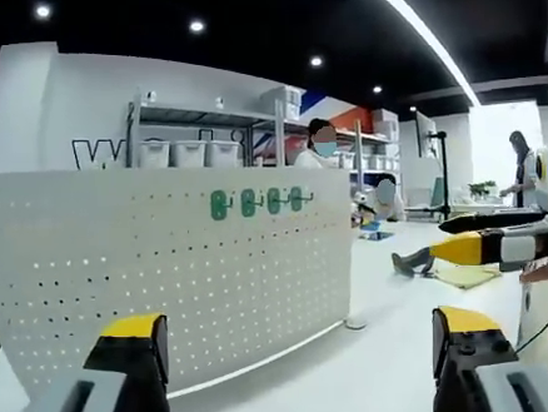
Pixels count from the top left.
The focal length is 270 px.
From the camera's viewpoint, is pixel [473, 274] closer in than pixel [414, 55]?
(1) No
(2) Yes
(2) Yes
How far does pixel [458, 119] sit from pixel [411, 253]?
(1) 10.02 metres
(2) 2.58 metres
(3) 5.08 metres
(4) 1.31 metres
(3) 5.08 metres
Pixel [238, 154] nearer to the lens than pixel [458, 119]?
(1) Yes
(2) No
(1) Yes
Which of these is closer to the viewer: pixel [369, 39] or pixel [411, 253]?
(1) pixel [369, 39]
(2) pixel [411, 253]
(2) pixel [411, 253]
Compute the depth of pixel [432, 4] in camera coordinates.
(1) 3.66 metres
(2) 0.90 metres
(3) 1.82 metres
(3) 1.82 metres
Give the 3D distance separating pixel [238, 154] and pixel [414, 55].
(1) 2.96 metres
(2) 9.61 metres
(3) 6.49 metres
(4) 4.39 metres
(1) 2.96 metres
